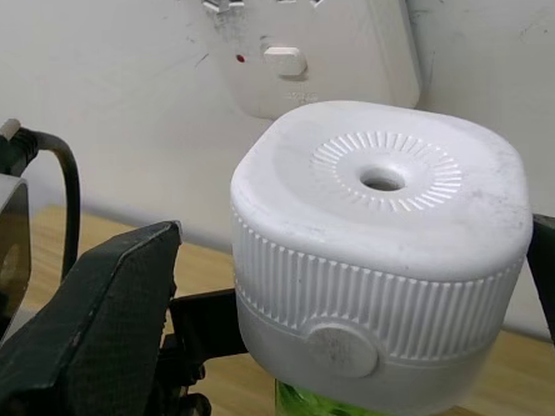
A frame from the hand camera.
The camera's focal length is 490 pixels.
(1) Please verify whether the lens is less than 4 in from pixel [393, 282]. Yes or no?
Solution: yes
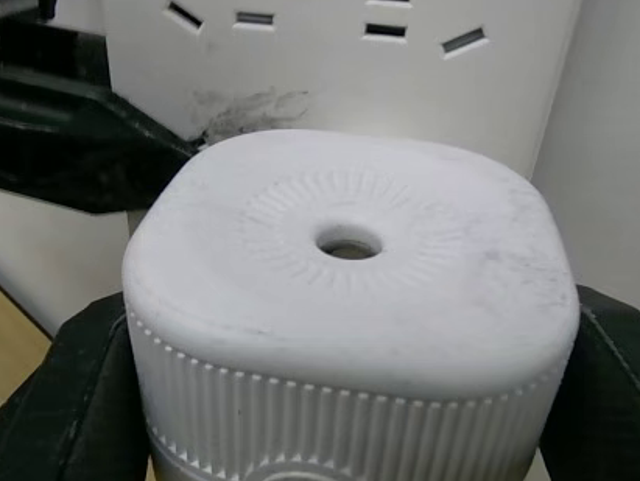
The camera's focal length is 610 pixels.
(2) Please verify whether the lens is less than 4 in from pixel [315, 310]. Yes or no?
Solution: yes
